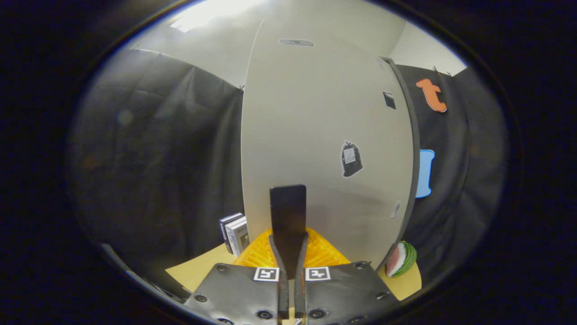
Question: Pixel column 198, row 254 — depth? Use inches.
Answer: Its depth is about 25.3 inches.

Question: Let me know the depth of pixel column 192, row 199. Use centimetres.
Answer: About 70.0 centimetres.

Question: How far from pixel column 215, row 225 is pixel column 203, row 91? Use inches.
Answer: 39.2 inches

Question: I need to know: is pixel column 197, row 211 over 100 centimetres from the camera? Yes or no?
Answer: No.

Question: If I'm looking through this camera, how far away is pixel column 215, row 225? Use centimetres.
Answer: It's 81.4 centimetres away.

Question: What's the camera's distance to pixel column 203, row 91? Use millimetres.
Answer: I'd say 681 millimetres.

